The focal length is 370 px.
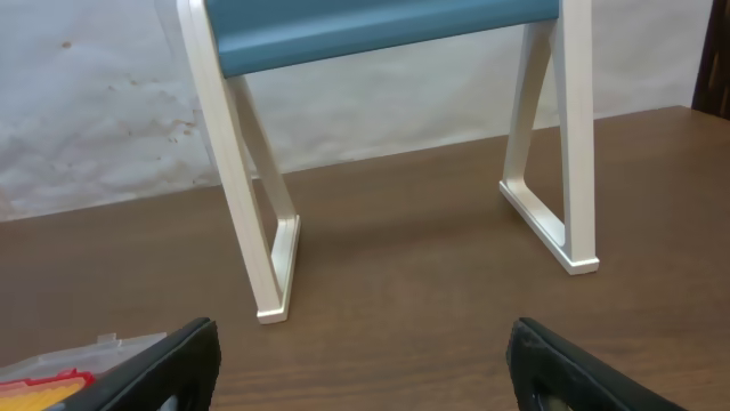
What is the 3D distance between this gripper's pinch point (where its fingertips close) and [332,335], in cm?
23.6

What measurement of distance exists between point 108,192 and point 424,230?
1.799 ft

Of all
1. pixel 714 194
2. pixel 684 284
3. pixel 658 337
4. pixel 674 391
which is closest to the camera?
pixel 674 391

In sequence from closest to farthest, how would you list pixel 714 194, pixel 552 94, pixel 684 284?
pixel 684 284, pixel 714 194, pixel 552 94

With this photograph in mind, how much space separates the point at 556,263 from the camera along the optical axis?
0.35 meters

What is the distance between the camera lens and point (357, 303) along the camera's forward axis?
1.147ft

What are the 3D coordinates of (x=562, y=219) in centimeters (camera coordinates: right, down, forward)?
(21.7, 1.3, 40.4)

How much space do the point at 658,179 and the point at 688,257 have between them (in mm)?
147

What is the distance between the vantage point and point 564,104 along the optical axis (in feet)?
0.96

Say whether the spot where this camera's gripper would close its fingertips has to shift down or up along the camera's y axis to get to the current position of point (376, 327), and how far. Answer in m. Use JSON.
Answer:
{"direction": "down", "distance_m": 0.071}

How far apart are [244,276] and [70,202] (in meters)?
0.45

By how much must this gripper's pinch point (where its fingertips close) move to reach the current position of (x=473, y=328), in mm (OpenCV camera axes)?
(90, 67, 203)

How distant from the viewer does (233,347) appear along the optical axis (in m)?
0.33

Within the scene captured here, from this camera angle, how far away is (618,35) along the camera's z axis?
1.857 ft

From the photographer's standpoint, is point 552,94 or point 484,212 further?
point 552,94

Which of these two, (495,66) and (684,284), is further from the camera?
(495,66)

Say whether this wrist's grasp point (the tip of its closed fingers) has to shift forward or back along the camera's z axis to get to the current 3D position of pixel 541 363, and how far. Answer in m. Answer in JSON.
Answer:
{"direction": "back", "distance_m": 0.023}

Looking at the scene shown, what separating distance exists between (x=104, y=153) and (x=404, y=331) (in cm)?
57.4

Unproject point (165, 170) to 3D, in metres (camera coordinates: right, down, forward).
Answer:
(-0.329, -0.063, 0.622)

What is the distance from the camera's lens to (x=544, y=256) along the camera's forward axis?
0.36 metres

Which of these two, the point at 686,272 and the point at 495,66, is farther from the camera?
the point at 495,66

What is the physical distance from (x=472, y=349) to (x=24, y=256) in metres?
0.62

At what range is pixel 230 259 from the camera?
0.44 metres

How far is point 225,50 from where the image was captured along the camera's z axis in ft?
0.93

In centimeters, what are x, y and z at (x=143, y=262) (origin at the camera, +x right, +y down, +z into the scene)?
(-27.6, 6.8, 46.8)

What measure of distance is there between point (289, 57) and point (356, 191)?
270mm

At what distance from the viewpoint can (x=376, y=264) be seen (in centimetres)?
39.3
